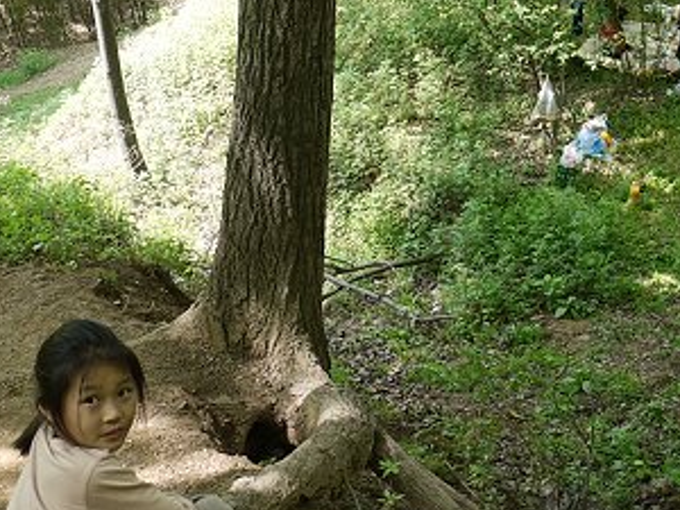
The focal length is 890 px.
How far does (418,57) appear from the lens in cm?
1326

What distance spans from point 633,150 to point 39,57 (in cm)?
1868

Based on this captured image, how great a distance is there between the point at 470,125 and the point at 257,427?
28.1 feet

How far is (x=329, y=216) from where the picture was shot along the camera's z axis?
470 inches

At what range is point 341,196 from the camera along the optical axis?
12.5 meters

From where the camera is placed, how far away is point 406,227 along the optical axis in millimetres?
11478

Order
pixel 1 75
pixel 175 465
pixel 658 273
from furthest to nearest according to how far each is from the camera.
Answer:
pixel 1 75
pixel 658 273
pixel 175 465

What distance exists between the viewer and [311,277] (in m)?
5.04

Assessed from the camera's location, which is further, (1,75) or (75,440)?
(1,75)

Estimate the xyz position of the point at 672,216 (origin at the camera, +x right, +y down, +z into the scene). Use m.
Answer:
(4.05, -0.46, 10.78)

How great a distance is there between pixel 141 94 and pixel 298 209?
11.5 m

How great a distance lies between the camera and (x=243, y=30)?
184 inches

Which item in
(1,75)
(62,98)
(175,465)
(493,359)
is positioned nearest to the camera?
(175,465)

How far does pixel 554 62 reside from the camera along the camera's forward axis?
1378 cm

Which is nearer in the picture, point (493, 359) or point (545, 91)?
point (493, 359)

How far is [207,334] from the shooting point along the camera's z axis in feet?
17.2

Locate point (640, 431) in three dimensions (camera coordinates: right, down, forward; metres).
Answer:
(2.34, 1.38, 6.78)

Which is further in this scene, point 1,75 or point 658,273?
point 1,75

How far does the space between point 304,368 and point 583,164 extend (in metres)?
7.87

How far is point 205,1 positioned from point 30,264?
11.1 metres

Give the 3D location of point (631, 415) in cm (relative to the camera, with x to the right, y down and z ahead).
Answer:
(237, 131, 707)

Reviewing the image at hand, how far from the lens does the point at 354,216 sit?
11.8 meters

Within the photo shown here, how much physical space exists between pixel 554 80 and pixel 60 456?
1264 cm
